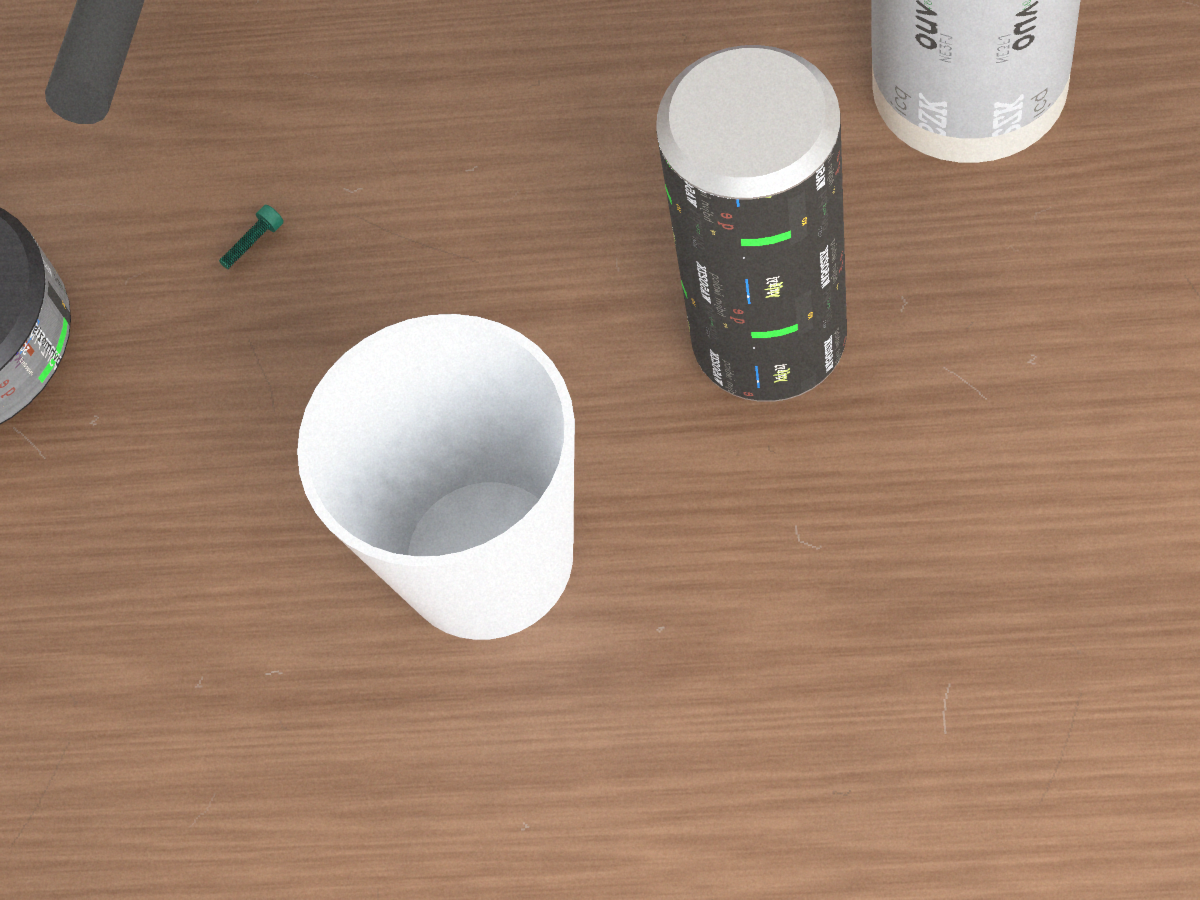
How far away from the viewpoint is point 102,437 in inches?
29.14

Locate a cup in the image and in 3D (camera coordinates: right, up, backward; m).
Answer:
[448,469], at (-0.050, -0.006, -0.700)

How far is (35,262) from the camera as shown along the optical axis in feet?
2.42

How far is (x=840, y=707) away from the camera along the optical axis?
665mm

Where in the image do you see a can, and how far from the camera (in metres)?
(757,218), 0.608 metres

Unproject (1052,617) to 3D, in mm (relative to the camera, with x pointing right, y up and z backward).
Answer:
(143, -53, -670)

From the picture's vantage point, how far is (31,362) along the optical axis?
2.407 ft

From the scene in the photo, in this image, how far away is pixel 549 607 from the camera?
68.9 centimetres

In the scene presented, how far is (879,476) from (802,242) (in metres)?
0.10

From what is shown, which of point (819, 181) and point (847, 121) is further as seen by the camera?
point (847, 121)

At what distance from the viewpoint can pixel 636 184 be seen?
760 mm

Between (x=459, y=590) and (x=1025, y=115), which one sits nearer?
(x=459, y=590)

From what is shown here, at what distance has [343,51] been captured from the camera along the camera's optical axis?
0.80m

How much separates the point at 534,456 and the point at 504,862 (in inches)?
5.07

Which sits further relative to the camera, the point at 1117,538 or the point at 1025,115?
the point at 1025,115

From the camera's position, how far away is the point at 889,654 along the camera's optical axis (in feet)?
2.20

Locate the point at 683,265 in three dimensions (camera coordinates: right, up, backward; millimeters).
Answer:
(26, 58, -660)

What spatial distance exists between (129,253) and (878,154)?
27.4 centimetres

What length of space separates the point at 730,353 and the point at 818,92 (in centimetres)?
10.9
